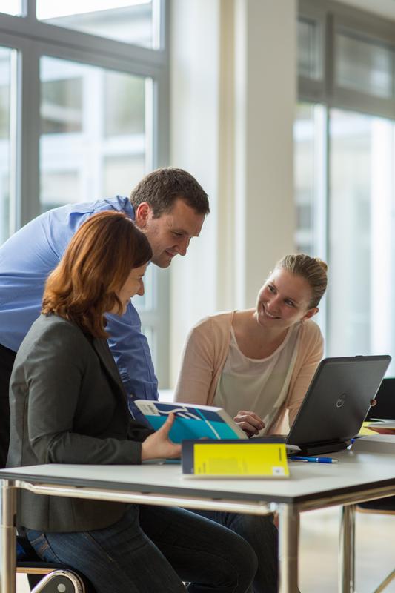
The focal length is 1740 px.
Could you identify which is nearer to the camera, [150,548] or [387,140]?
[150,548]

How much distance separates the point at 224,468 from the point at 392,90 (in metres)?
8.87

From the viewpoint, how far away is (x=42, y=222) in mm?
4861

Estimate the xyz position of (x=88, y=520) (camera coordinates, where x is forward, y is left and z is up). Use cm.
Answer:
(357, 22, -46)

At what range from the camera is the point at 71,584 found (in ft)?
11.7

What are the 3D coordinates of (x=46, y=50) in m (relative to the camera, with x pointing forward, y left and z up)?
(8.08, 0.70, 1.14)

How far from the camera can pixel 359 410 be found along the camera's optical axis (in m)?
4.43

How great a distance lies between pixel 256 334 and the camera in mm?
5208

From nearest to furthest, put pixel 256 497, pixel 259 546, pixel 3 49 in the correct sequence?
pixel 256 497 < pixel 259 546 < pixel 3 49

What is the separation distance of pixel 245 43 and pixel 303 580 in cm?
299

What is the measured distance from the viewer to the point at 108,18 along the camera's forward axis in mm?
8688

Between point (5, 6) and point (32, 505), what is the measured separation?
455 cm

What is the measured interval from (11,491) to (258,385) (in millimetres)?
1712

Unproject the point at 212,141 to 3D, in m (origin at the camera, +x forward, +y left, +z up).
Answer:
(8.78, -0.07, 0.78)

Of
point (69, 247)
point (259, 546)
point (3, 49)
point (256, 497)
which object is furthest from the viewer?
point (3, 49)

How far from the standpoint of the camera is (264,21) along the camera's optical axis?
29.5 ft

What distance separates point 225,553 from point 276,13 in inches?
214

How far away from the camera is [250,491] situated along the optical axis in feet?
10.4

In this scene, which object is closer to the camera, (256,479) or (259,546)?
(256,479)

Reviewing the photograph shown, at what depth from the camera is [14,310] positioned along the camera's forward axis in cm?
471

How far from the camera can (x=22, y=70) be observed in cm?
791

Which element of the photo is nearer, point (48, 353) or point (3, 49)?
point (48, 353)

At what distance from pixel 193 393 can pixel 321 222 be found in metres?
6.39
